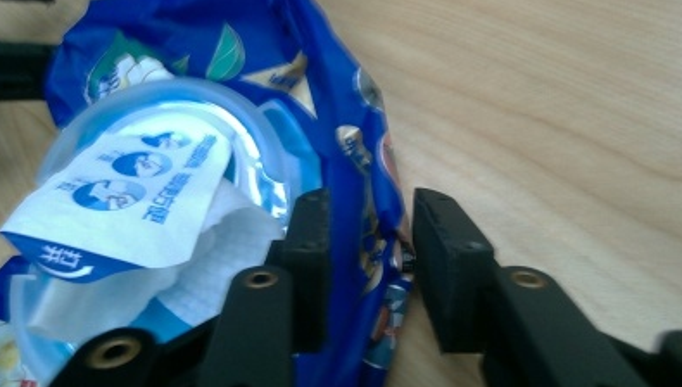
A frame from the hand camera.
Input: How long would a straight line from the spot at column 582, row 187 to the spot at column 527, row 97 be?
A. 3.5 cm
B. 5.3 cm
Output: A
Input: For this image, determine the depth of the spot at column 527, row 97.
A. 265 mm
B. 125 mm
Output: B
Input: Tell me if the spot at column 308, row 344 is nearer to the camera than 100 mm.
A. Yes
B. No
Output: A
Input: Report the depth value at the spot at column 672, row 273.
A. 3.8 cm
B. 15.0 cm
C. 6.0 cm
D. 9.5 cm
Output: D
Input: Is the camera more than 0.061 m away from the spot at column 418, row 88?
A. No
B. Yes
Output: B
